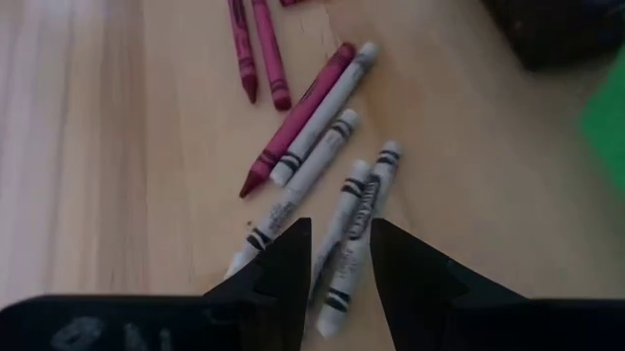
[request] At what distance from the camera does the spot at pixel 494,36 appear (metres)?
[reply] approx. 0.157 metres
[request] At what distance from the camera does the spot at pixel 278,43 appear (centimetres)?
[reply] approx. 17.7 centimetres
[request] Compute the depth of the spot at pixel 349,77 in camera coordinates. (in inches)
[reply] approx. 6.1 inches
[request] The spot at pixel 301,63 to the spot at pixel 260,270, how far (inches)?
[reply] approx. 5.1 inches
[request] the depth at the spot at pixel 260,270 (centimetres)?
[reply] approx. 6.8 centimetres
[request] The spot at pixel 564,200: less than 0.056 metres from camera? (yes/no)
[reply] no
